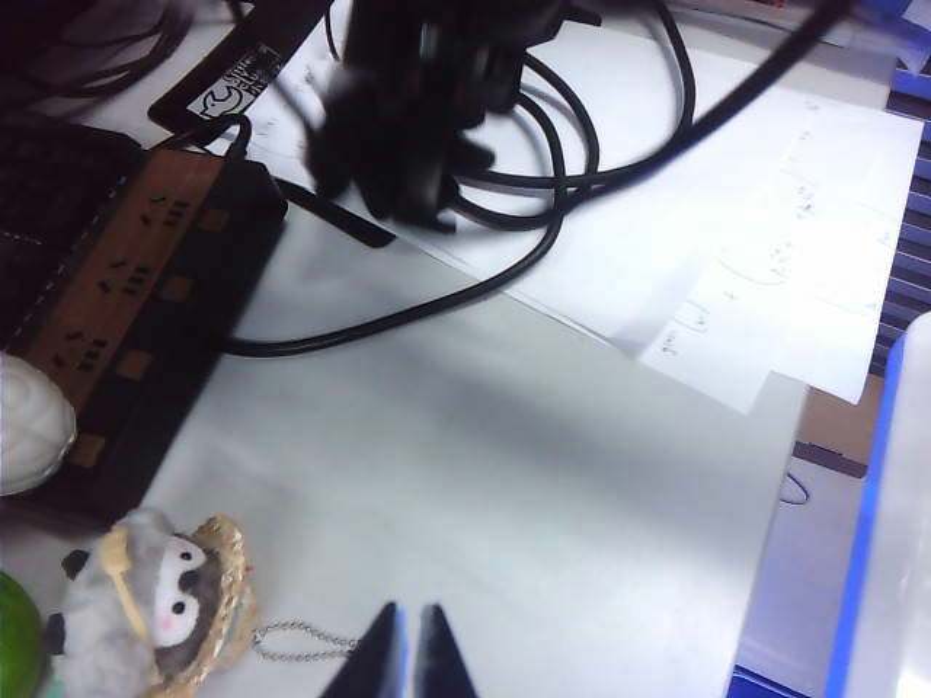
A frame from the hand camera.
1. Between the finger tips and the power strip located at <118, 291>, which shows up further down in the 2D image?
the finger tips
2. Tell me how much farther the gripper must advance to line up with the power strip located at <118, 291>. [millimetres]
229 millimetres
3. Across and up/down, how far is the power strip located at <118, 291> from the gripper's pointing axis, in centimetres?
16.7 centimetres left and 5.1 centimetres down
